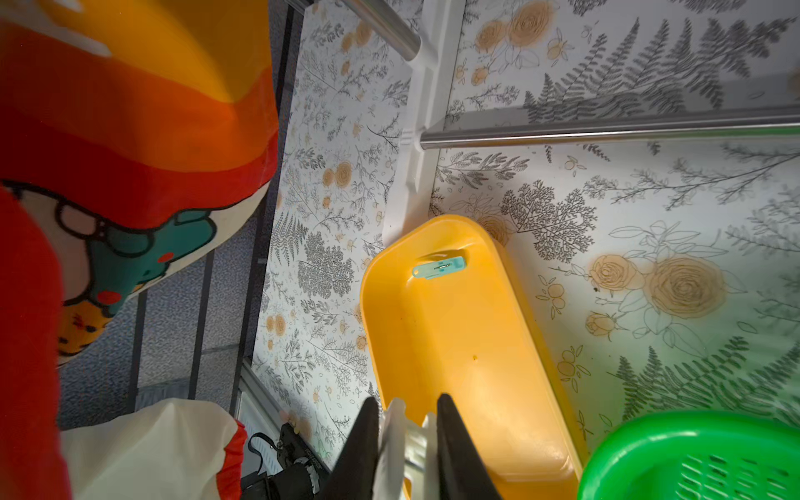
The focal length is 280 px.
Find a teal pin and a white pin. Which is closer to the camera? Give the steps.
Teal pin: at (439, 267), depth: about 29.7 cm
White pin: at (389, 436), depth: about 8.0 cm
Comparison: 8.0 < 29.7
Closer to the camera: white pin
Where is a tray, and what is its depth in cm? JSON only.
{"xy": [467, 368], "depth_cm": 29.7}
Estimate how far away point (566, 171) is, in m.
0.251
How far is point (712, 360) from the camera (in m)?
0.191
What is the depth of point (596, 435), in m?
0.229
